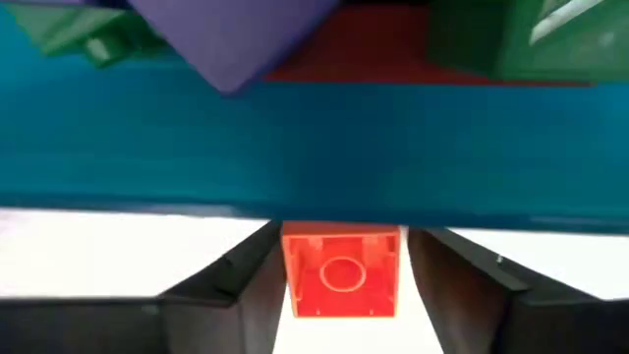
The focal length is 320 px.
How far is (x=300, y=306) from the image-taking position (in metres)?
0.095

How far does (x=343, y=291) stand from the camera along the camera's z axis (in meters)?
0.091

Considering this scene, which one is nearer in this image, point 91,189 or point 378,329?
point 91,189

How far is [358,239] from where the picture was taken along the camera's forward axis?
3.52 inches

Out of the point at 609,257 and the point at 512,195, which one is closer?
the point at 512,195

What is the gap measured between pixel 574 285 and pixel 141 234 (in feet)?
0.574

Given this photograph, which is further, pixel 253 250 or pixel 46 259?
pixel 46 259

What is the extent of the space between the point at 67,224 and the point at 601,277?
21.4 centimetres

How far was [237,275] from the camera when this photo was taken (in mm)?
64

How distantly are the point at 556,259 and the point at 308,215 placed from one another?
0.405 ft

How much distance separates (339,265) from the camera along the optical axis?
9.2 cm

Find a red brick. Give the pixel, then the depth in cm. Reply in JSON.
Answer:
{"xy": [342, 272], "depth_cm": 9.2}

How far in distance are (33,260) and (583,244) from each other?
22.4 cm

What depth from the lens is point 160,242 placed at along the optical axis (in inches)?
5.09

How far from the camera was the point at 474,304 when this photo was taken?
0.066 m

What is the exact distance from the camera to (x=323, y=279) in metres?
0.090

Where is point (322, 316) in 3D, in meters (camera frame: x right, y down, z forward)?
(0.003, 0.041, 0.095)

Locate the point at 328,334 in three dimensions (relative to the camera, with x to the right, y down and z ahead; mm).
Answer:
(7, 72, 147)
